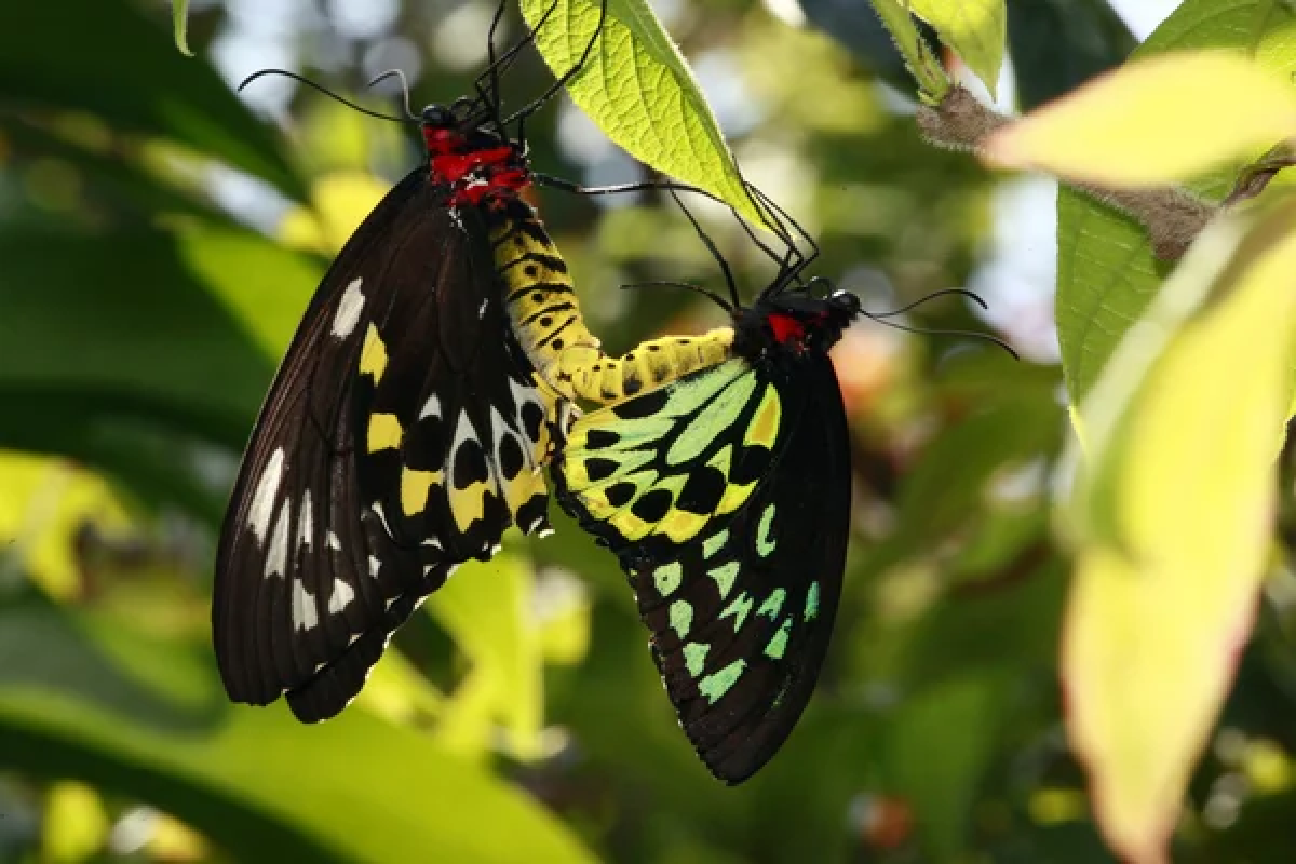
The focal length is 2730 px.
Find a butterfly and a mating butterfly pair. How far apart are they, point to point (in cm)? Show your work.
Butterfly: at (394, 422), depth ≈ 44.3 cm
Mating butterfly pair: at (478, 435), depth ≈ 45.3 cm
Offset across the image ≈ 1.3 cm
Depth offset = 45.3 − 44.3 = 1.0 cm
Straight-line distance = √(offset across the image² + depth offset²) = √(1.3² + 1.0²) = 1.6 cm
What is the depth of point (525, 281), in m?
0.439
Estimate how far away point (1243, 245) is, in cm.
23.9
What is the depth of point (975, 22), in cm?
32.4
